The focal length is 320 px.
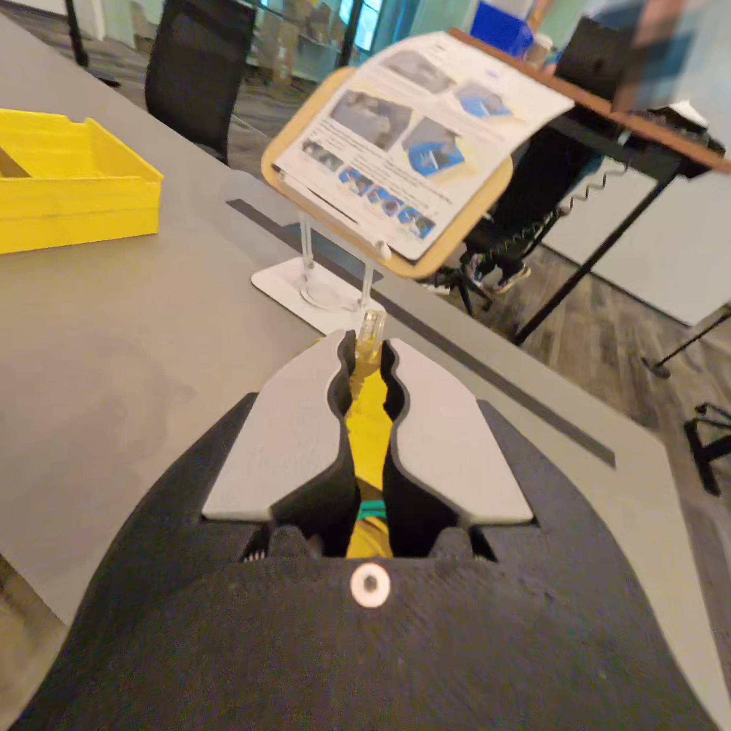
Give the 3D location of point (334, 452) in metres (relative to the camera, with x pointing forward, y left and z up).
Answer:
(0.075, 0.007, -0.021)

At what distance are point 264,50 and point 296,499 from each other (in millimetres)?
6945

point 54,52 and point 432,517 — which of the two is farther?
point 54,52

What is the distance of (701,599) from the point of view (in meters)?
0.43

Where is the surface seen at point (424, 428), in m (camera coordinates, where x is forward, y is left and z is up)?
(0.082, -0.015, -0.016)

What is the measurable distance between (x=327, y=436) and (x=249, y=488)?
0.069 feet

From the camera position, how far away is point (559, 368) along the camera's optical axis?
2.17m

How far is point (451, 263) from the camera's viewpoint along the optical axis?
9.105ft

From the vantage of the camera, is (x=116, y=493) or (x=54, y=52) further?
(x=54, y=52)

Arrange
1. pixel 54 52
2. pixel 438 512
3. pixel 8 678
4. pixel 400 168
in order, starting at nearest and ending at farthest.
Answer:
pixel 438 512 → pixel 8 678 → pixel 400 168 → pixel 54 52

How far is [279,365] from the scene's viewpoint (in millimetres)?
467

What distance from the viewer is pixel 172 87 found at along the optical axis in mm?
1201

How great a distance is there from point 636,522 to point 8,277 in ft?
3.08

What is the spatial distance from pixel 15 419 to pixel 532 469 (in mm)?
445

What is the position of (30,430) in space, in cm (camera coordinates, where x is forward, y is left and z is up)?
(31.0, 31.8, -6.3)

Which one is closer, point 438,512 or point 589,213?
point 438,512

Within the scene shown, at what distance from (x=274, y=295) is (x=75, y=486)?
0.37 meters

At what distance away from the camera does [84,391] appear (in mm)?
352

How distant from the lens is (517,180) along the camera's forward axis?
1905 millimetres

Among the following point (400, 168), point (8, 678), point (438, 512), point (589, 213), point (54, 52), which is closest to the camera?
point (438, 512)

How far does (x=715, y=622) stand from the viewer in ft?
3.97

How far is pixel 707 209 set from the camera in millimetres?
3158

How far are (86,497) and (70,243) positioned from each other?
40.4 cm
